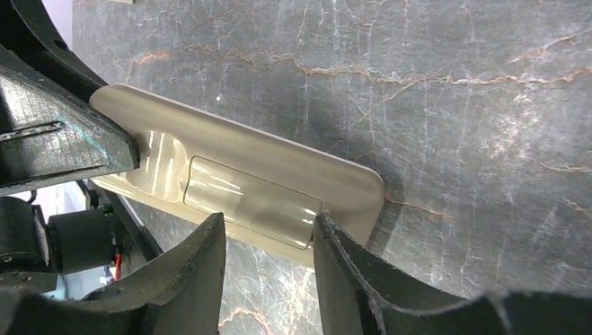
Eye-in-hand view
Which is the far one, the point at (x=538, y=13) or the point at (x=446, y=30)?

point at (x=446, y=30)

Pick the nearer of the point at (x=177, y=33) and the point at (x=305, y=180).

point at (x=305, y=180)

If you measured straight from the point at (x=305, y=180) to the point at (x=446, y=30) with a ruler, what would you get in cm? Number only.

7.3

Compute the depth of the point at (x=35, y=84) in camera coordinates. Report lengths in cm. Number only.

15.0

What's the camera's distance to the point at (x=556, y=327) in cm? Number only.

3.3

